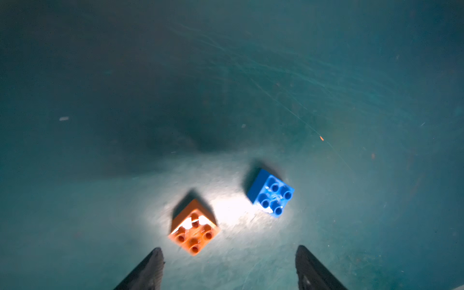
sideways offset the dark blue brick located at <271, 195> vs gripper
3.8 cm right.
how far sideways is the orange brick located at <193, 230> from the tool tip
3.0 cm left.
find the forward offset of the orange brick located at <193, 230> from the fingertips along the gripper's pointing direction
3.3 cm.
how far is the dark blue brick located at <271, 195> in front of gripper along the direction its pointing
5.5 cm.
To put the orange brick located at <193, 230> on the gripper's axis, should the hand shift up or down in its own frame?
Down.
